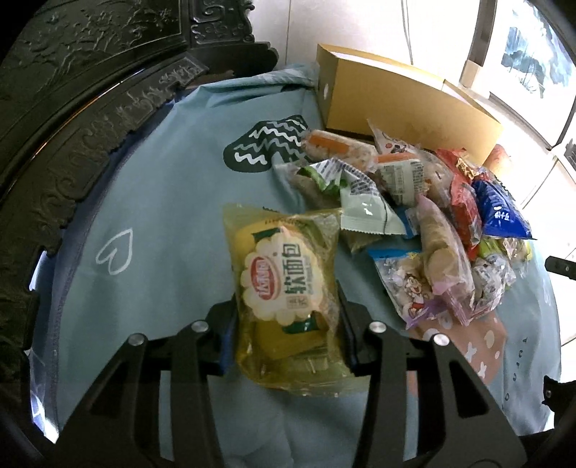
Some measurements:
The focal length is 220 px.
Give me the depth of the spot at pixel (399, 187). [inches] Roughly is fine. Roughly 7 inches.
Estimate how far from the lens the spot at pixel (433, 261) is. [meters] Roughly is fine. Roughly 0.14 meters.
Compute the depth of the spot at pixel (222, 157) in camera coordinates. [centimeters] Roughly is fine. Roughly 25 centimeters.
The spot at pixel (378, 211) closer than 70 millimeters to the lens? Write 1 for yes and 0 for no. 0
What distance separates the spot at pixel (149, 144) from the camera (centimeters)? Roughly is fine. Roughly 23 centimeters.
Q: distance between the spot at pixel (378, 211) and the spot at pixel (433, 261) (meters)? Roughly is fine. Roughly 0.06 meters.
